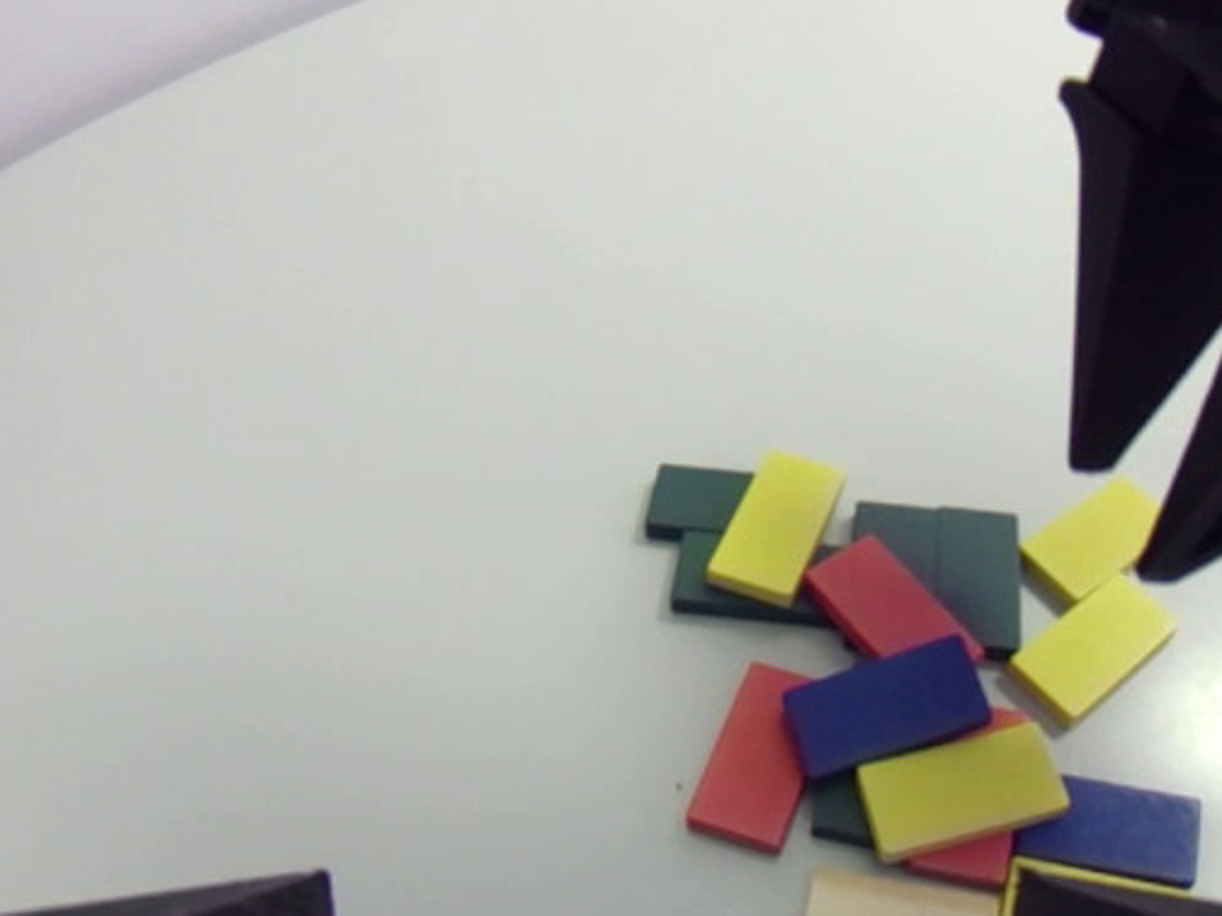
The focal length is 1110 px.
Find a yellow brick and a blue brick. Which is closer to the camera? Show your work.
Yellow brick: at (781, 516), depth ≈ 26.9 cm
Blue brick: at (900, 703), depth ≈ 23.2 cm
Depths: 23.2 < 26.9
Closer: blue brick
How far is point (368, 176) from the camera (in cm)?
39.6
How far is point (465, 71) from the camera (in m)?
0.441
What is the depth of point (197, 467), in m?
0.311
